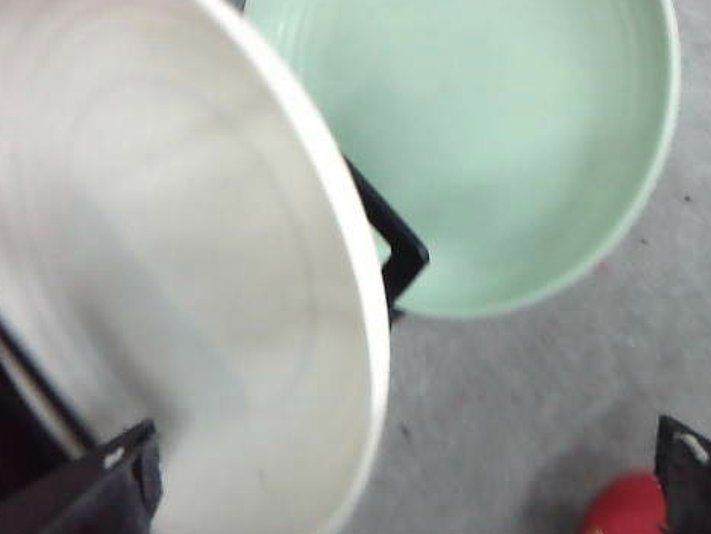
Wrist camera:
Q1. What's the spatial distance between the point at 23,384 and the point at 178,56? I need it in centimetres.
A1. 14.1

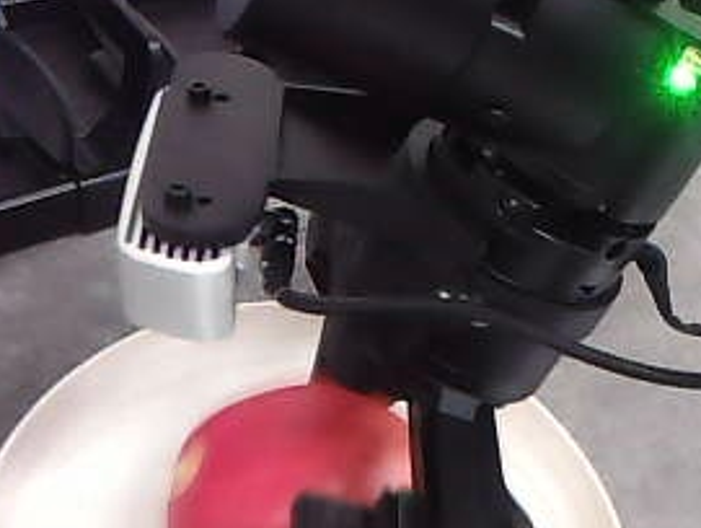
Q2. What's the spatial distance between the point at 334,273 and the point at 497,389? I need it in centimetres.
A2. 5.1

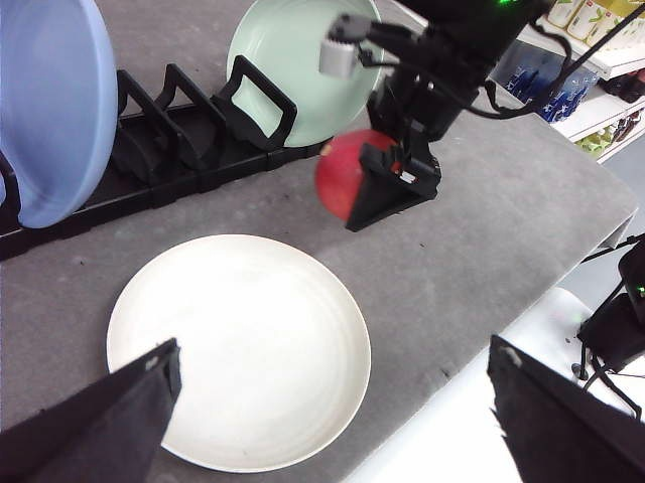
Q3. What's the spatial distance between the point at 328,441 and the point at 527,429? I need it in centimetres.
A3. 25.9

